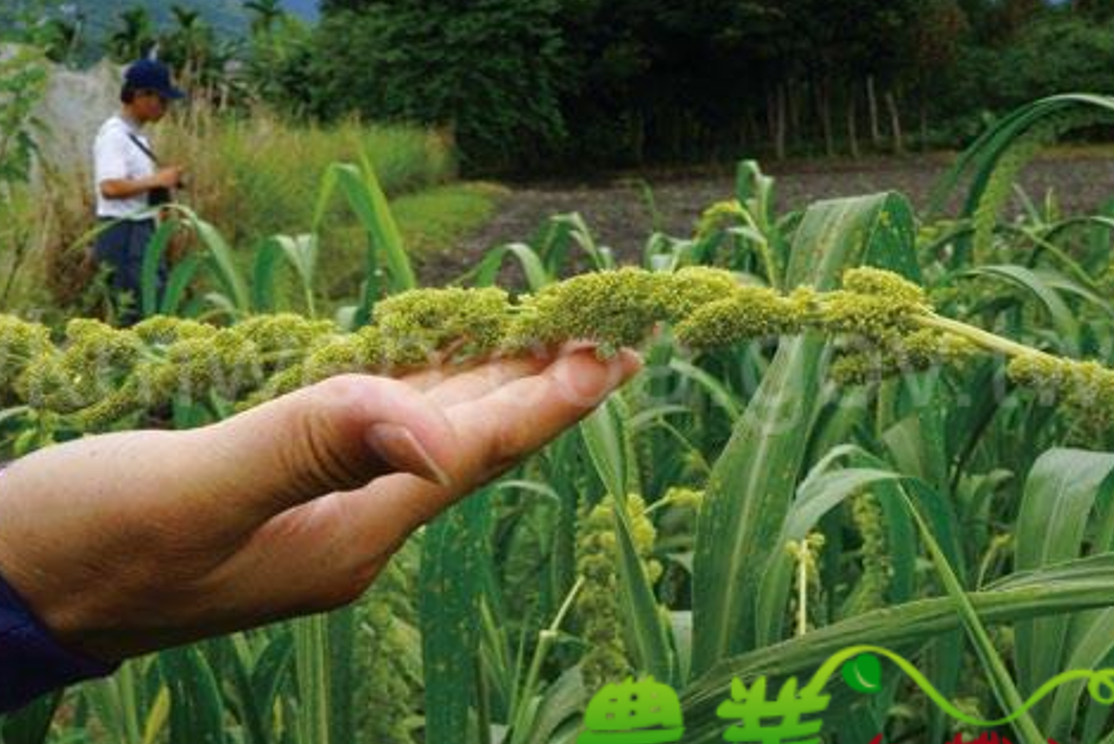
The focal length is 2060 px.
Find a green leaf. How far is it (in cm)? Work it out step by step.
Position in the image: (773, 438)
Edges: (692, 671), (853, 200)
Size in the image = √((853 − 692)² + (671 − 200)²) = 498 px
True size ≈ 19.1 cm
Depth = focal length × true size ÷ size in the image = 2060 × 19.1 ÷ 498 = 79.0 cm
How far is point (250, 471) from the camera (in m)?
0.59
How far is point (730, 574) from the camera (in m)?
0.78
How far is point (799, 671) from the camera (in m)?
0.68
